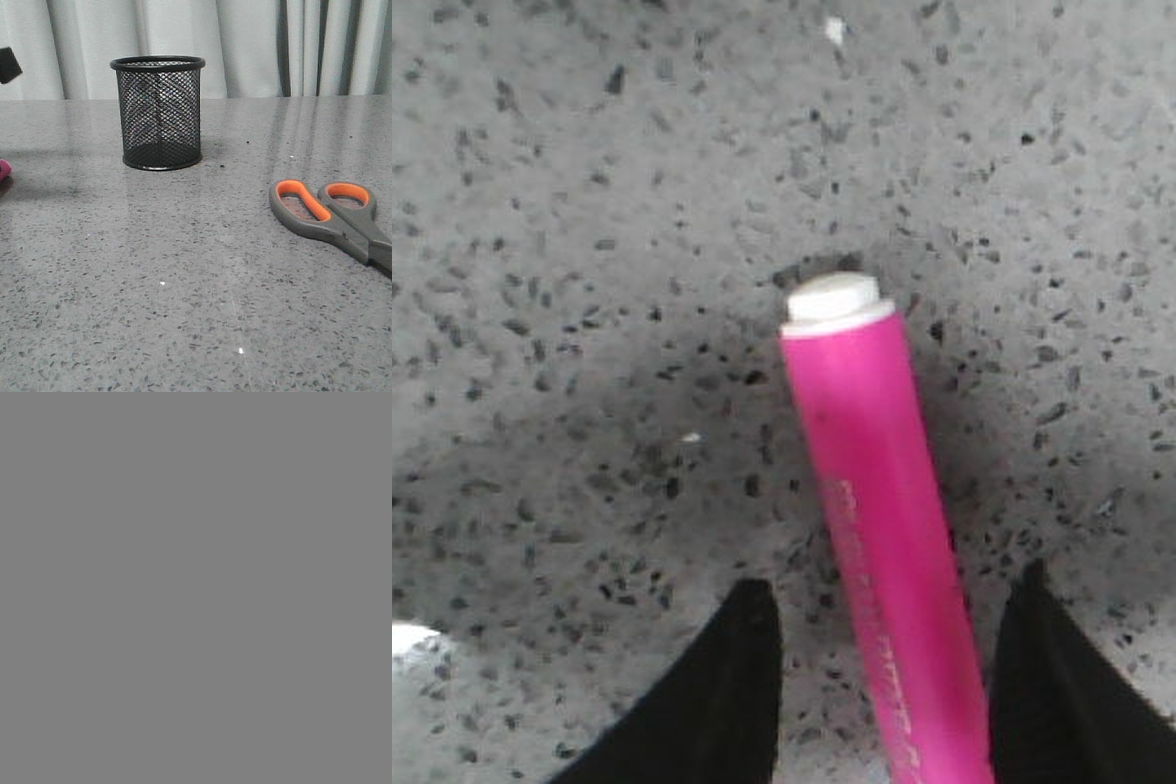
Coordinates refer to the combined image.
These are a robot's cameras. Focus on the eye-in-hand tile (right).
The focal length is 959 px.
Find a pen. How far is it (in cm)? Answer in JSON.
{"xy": [866, 516], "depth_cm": 12.3}
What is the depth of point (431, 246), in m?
0.120
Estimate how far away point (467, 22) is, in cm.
11.8
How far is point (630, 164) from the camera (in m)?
0.124
